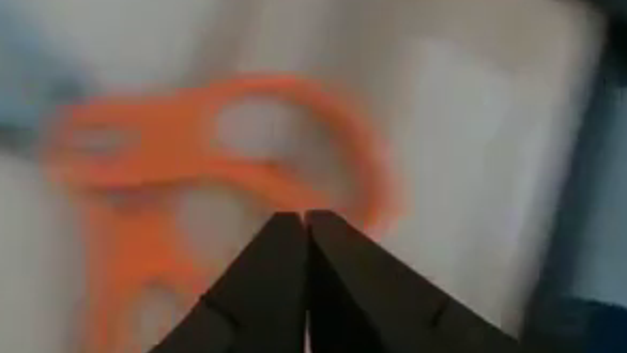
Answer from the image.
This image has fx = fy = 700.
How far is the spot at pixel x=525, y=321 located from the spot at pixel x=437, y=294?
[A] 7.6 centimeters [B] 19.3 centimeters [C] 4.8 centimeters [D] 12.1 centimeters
D
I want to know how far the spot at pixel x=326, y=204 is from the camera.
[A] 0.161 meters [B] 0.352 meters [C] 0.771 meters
A
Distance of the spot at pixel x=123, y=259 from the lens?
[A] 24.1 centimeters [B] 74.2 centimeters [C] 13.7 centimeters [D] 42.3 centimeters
C
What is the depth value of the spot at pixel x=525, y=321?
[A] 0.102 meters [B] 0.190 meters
B
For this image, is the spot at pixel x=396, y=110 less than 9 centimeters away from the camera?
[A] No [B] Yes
A
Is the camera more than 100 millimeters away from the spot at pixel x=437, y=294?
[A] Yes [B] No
B
